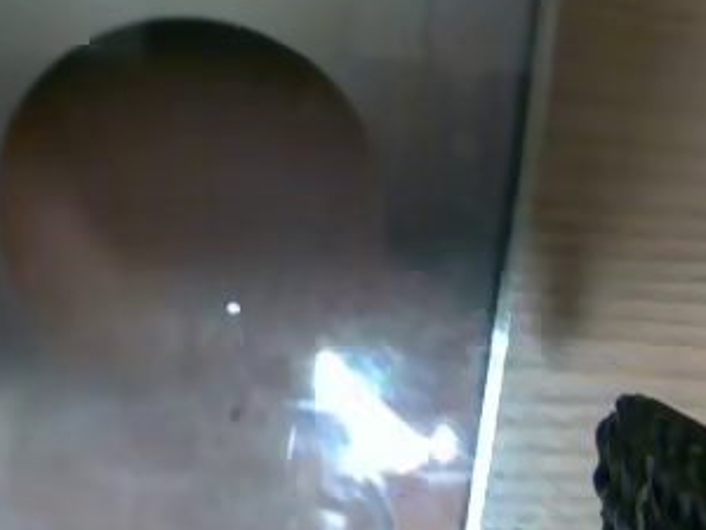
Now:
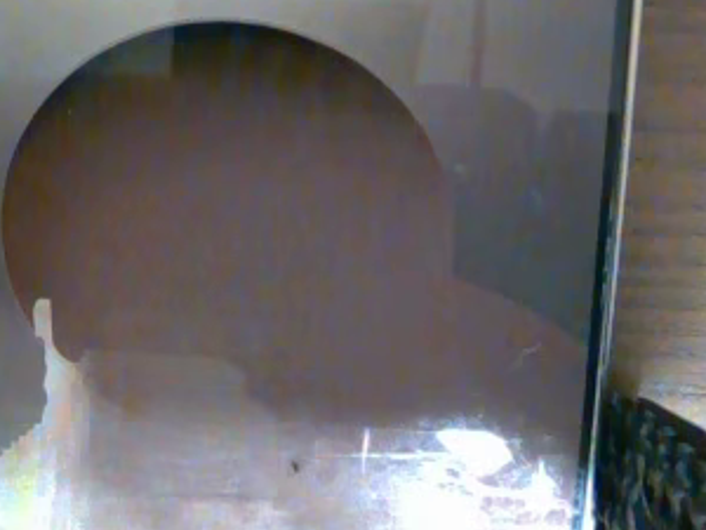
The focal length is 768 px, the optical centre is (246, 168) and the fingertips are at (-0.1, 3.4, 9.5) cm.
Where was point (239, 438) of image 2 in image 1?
[189, 394]
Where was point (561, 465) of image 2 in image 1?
[461, 420]
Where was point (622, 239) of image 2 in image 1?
[528, 206]
